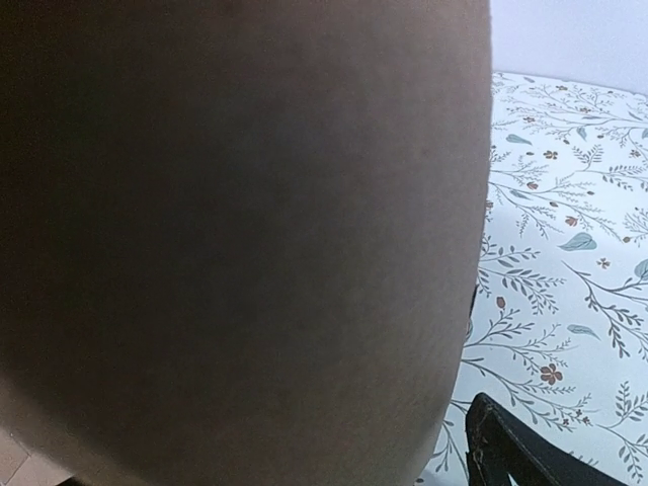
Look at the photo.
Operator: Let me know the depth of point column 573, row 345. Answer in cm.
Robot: 17.4
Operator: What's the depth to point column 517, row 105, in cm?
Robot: 38.3
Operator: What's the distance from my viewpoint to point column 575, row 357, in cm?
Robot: 16.8
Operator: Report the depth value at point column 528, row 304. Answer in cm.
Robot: 20.6
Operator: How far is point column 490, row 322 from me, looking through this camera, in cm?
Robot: 20.8
